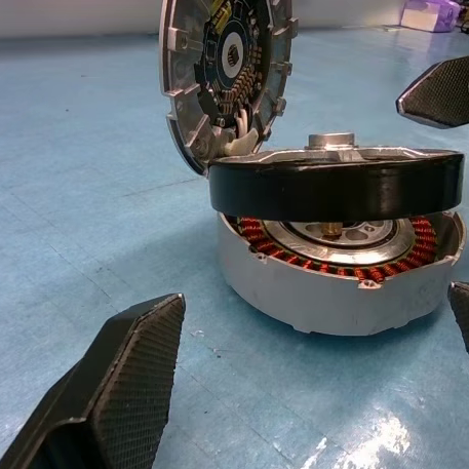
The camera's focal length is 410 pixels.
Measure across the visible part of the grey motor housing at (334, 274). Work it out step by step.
Physical size ≈ 7.8 cm
Edge pixels: (224, 275), (452, 273)
Apparent size = sqrt((452 - 224)^2 + (275 - 273)^2) = 228 px
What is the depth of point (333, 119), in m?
0.355
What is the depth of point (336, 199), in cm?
11.0
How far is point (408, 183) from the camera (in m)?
0.110
